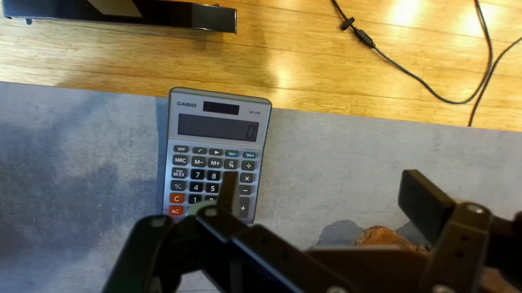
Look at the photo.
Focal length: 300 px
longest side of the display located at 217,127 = 8 cm
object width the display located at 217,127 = 2 cm
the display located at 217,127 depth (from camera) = 31 cm
